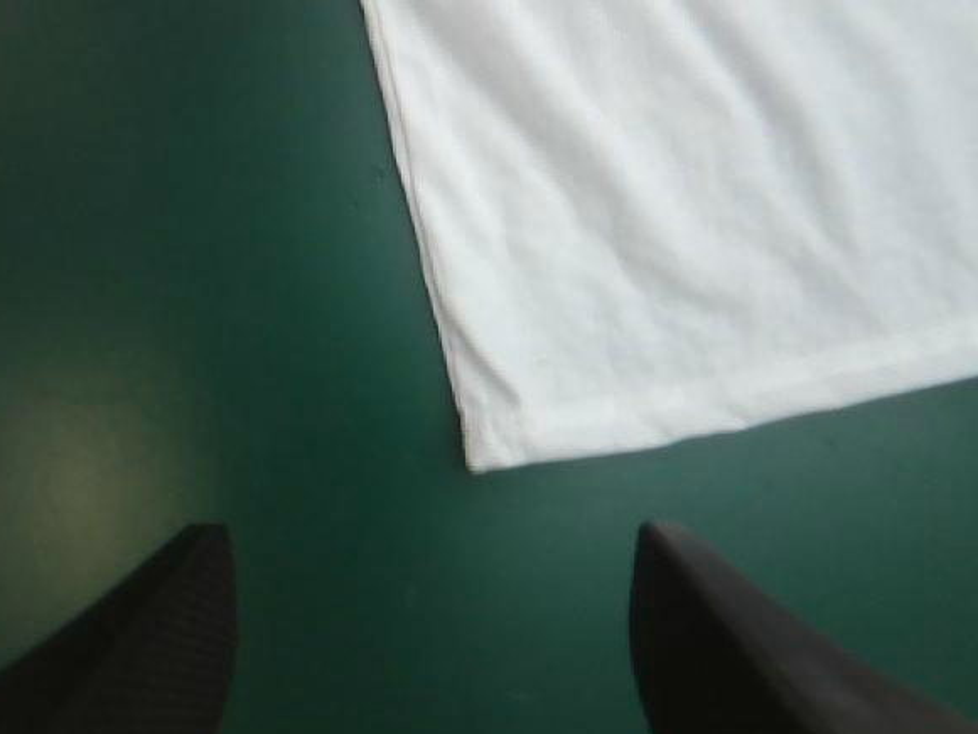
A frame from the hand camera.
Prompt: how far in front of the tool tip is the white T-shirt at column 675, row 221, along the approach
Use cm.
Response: 17.7 centimeters

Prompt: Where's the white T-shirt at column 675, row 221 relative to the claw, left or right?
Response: right

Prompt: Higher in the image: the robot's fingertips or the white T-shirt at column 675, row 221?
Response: the white T-shirt at column 675, row 221

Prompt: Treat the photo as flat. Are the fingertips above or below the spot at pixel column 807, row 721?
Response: above

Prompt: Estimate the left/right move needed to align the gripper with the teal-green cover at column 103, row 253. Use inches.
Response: left by 4.4 inches

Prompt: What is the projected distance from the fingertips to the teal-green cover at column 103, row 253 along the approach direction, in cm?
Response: 17.9 centimeters

